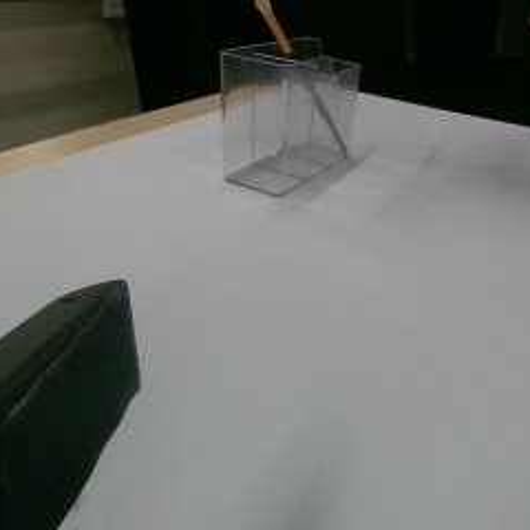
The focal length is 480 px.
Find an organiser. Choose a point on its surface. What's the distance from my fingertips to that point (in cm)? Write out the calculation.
Where the fingertips would meet: at (361, 297), depth ≈ 11.4 cm
Organiser: at (288, 122), depth ≈ 35.1 cm
Ahead = object depth - fingertip depth = 35.1 - 11.4 = 23.7 cm
Right of the fingertips ≈ -3.3 cm
Down from the fingertips ≈ -11.2 cm
Straight-line distance = √(ahead² + right² + down²) = √(23.7² + (-3.3)² + (-11.2)²) = 26.4 cm
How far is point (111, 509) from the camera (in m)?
0.165
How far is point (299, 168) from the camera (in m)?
0.392
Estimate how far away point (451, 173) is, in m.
0.456
